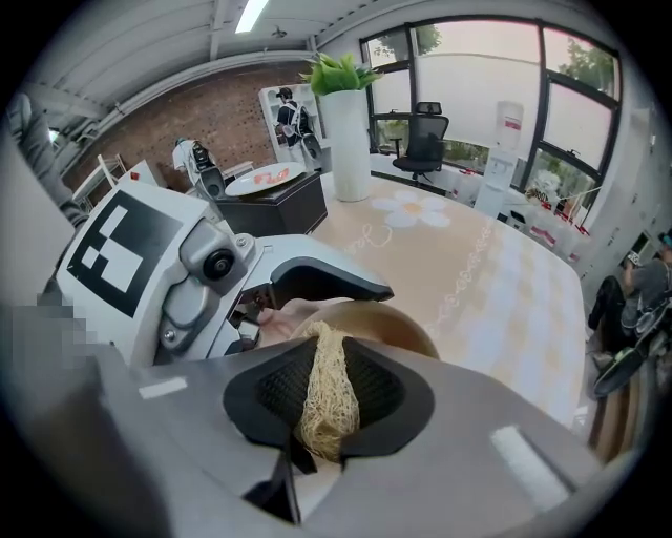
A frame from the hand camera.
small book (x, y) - Can't see any small book
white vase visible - True
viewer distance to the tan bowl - 11.9 cm
